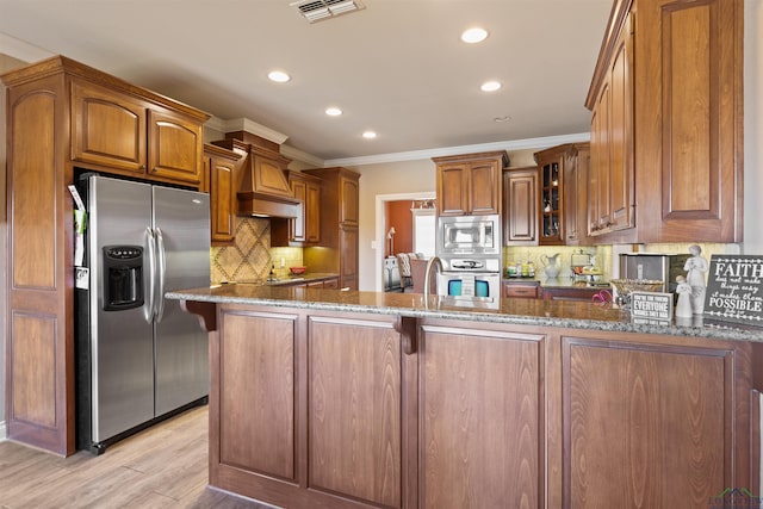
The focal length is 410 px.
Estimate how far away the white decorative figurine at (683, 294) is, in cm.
138.1
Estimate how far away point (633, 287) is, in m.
1.49
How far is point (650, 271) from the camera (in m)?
1.72
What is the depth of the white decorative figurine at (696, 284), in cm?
140.4
